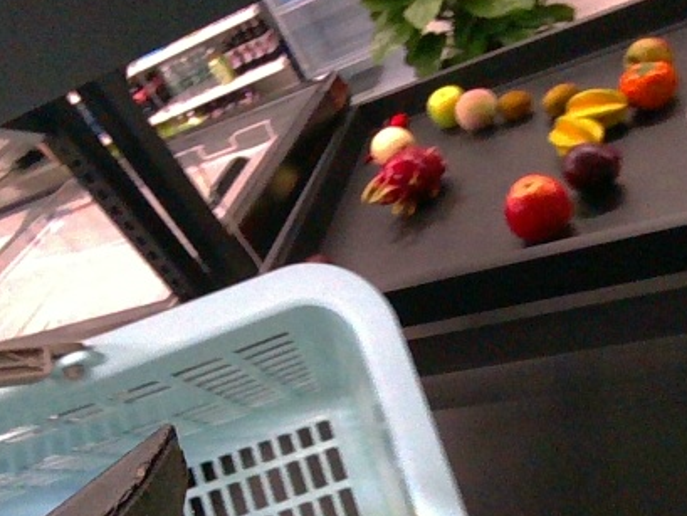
How far off is the spot at (x=432, y=190) from whoever took this picture?
approximately 1.17 m
Measure the spot at (x=296, y=165) to the spot at (x=451, y=488), straight line.
approximately 1.09 m
Looking at this photo, what's the depth of the spot at (x=296, y=165)?
approximately 1.31 m
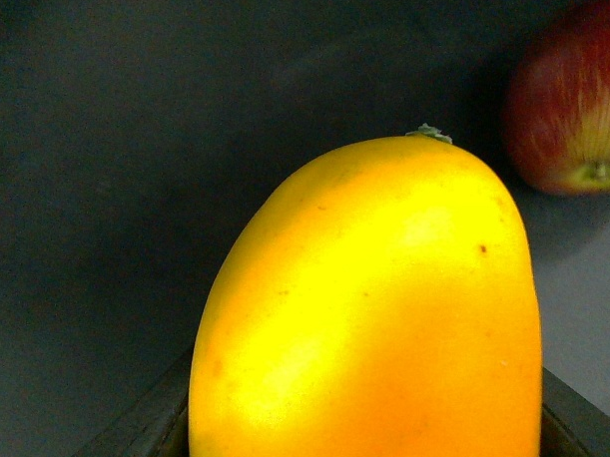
How far off is the small round fruit at (x=566, y=92) from whoever took this picture?
approximately 0.15 m
Measure the spot at (x=564, y=77) to the spot at (x=248, y=405), straight line.
approximately 0.16 m
Looking at this photo, what's the depth of the spot at (x=581, y=92)?
approximately 0.14 m
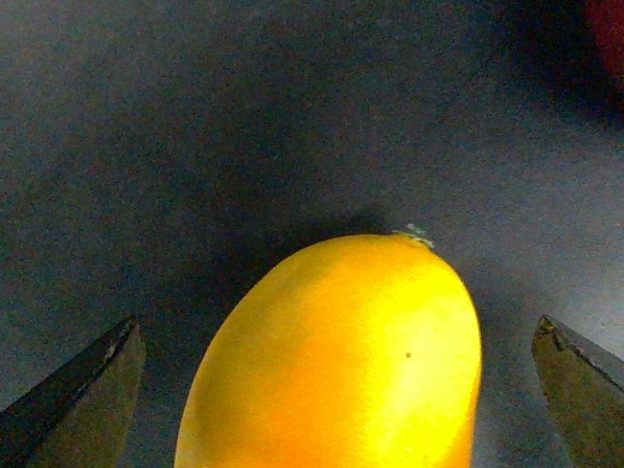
How far off is the spot at (x=217, y=144) from whoever took this picture?
approximately 0.15 m
Measure the spot at (x=30, y=326) to the spot at (x=443, y=219), straight line.
approximately 0.13 m
Looking at this photo, what's the depth of the spot at (x=290, y=235)?
approximately 0.14 m
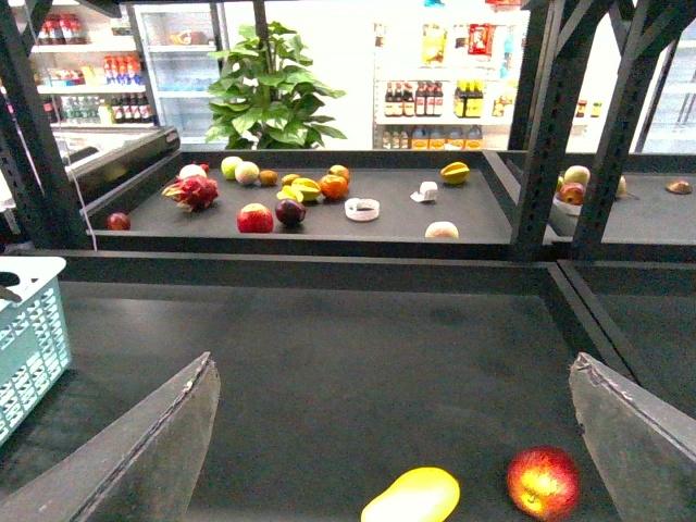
How far off is the spot at (x=138, y=146) from whoever took this picture?
approximately 1.39 m
Measure the small red-and-yellow round fruit at (x=542, y=481) to the spot at (x=574, y=92), straight line.
approximately 0.61 m
Looking at this photo, what's the depth of the small red-and-yellow round fruit at (x=542, y=481)?
approximately 0.48 m
